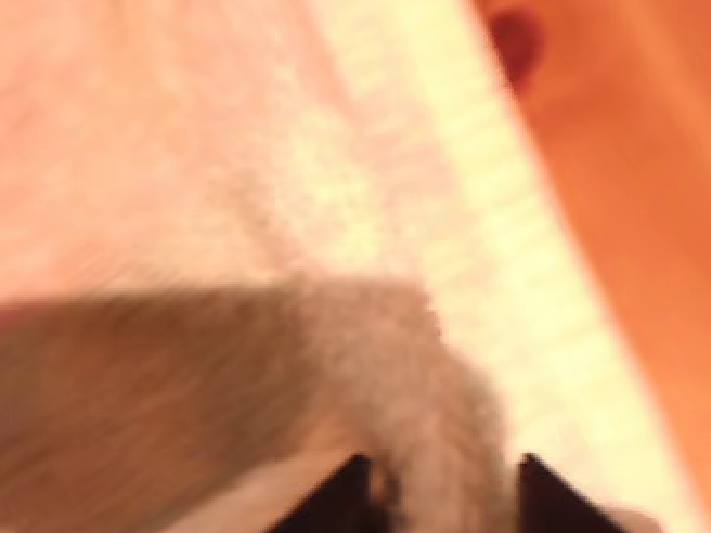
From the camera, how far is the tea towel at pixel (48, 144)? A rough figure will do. 17 centimetres
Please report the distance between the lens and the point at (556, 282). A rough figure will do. 17 centimetres
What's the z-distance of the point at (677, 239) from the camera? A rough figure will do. 17 centimetres
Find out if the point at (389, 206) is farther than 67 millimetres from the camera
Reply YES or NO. YES
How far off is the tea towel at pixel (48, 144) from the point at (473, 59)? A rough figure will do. 8 centimetres
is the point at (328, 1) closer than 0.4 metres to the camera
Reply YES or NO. YES
